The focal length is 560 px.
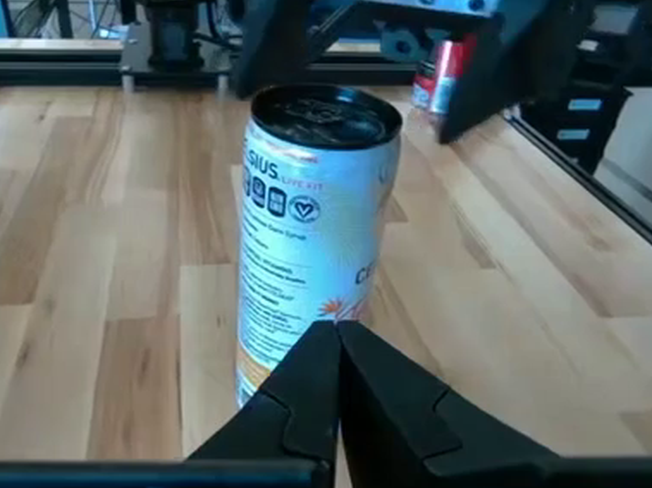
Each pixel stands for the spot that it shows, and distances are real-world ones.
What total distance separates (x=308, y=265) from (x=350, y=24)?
12.5cm

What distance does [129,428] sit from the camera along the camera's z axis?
26.1 centimetres

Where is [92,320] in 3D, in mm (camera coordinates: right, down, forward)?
(-138, 45, 318)

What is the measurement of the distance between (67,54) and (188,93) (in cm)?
17.0

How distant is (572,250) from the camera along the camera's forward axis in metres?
0.434

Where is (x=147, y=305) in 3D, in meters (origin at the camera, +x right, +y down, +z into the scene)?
(-0.110, 0.037, 0.334)

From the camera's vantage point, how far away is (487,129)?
2.044ft

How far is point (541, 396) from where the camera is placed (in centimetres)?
30.9

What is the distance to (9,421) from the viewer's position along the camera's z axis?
256mm

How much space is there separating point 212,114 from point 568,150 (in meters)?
0.525

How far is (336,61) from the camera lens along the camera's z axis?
71.5 centimetres

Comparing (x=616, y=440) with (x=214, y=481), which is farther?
(x=616, y=440)

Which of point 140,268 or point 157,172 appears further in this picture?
point 157,172

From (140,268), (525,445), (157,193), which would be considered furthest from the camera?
(157,193)

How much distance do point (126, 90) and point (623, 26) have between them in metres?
0.536

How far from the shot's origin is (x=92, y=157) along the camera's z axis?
1.589 ft

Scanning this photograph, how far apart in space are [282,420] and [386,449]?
0.015 metres

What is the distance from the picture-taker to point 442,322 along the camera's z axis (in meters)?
0.350

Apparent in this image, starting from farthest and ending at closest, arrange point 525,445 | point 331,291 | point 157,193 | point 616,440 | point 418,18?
point 157,193 > point 616,440 > point 418,18 > point 331,291 > point 525,445

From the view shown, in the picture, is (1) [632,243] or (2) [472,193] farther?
(2) [472,193]

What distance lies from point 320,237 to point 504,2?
104mm

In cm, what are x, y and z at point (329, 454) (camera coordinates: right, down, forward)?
(0.0, 2.2, 5.9)

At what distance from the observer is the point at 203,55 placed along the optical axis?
0.658m
